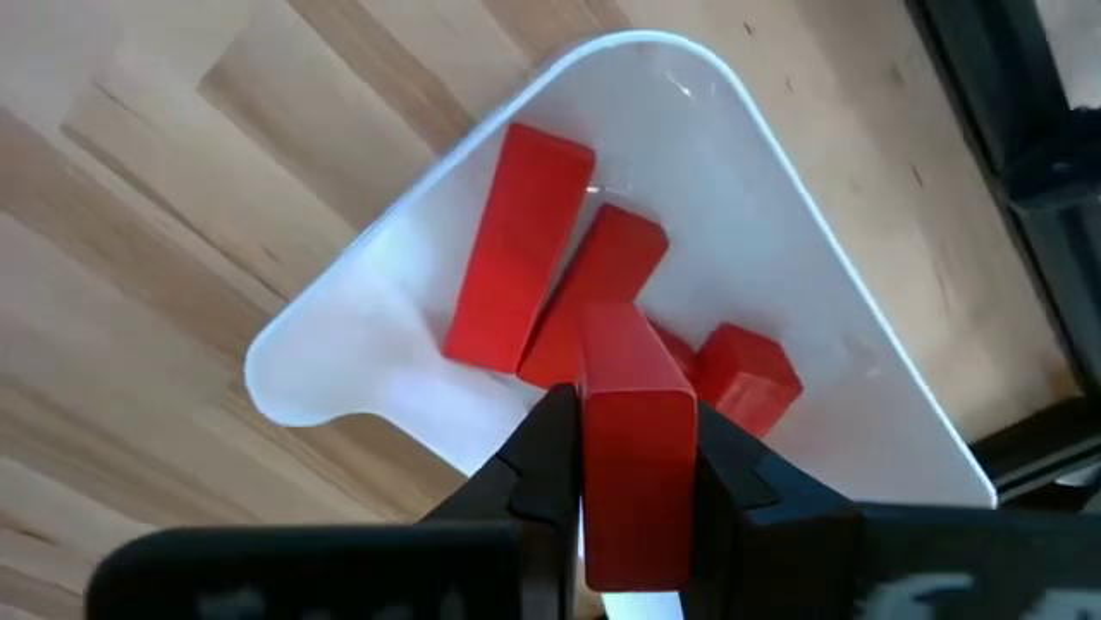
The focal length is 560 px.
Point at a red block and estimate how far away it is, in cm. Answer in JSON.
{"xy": [544, 164], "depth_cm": 17.6}
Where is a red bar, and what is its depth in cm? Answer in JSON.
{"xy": [621, 250], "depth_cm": 19.6}
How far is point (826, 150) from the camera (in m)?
0.194
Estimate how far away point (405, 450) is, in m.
0.272
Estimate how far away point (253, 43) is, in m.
0.173
